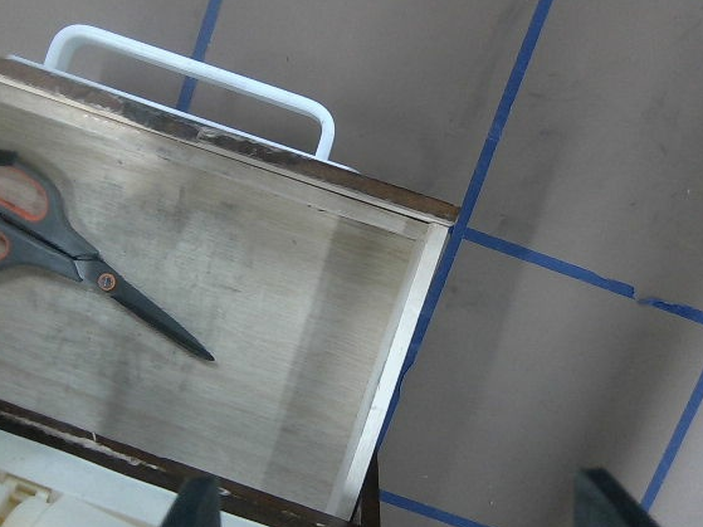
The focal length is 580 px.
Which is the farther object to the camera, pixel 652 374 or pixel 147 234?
pixel 652 374

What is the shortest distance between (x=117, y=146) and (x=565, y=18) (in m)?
0.345

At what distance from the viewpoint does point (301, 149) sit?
471 millimetres

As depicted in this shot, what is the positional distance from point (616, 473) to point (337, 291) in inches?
12.35

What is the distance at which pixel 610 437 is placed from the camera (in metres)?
0.491

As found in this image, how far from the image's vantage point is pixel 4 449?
27.7 centimetres

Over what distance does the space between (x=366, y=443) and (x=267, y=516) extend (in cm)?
6.6

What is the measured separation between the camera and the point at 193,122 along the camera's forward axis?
1.012 ft

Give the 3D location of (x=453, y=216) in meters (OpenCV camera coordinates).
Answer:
(0.052, -0.024, 0.299)

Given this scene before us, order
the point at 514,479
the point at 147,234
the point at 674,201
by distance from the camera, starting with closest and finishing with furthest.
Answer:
1. the point at 147,234
2. the point at 674,201
3. the point at 514,479

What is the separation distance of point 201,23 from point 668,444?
52.0cm

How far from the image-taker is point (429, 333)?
486mm

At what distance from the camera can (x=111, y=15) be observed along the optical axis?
0.464m

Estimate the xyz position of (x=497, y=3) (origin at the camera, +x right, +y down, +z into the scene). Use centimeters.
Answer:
(11.3, -20.2, 45.1)

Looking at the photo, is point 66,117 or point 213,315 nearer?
point 66,117

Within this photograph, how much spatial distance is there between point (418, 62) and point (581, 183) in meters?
0.162

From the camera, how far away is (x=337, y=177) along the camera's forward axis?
302mm

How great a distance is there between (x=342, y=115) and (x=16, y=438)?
0.316 metres

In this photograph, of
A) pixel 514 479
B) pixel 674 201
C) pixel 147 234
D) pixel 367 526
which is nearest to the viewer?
pixel 367 526

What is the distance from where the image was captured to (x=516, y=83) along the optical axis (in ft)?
1.504

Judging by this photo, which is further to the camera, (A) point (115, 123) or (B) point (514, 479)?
(B) point (514, 479)

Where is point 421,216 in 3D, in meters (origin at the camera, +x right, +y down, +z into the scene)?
(0.038, -0.025, 0.310)

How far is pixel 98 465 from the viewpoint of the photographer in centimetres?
28.6
